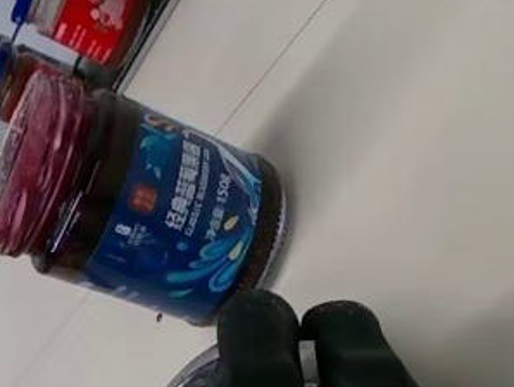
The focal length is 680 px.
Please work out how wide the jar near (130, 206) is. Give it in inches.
Best guess: 2.1in.
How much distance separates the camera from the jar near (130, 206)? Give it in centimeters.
Somewhere near 18.4cm.
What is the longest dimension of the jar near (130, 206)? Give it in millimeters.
About 87mm, I think.
